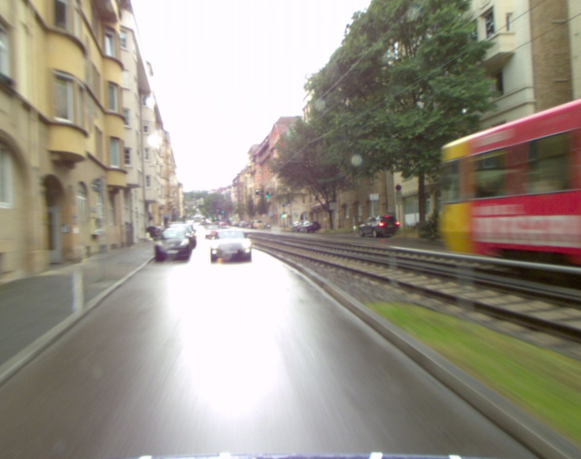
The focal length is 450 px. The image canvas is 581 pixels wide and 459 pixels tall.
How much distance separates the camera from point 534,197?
9841mm

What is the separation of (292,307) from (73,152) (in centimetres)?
1049

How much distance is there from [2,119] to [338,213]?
52.0 metres

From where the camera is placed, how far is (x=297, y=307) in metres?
8.61

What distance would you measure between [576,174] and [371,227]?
26.6m

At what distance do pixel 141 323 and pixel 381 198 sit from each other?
1562 inches

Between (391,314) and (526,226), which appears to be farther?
(526,226)

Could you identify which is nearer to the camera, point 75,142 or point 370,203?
point 75,142

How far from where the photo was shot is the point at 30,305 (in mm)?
8444

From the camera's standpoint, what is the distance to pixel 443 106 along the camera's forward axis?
2441 centimetres

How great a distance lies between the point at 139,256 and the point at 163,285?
1050cm

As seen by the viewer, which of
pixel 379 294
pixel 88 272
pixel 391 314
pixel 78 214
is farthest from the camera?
pixel 78 214

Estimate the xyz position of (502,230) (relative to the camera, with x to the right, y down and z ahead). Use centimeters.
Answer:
(455, 1, 1078)

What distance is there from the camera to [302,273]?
13.4m

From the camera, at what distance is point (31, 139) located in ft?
40.4

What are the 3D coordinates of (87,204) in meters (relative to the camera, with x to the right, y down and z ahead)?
(-9.43, -1.16, 19.43)

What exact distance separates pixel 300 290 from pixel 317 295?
630 mm

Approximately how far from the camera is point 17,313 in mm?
7695

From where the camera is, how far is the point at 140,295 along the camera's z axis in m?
10.6

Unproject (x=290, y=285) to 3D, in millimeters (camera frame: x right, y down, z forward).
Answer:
(-127, 1413, 11556)

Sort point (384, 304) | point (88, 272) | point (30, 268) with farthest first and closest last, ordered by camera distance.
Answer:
point (88, 272), point (30, 268), point (384, 304)

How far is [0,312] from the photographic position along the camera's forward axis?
7.67 meters

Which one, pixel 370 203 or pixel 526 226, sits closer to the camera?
pixel 526 226
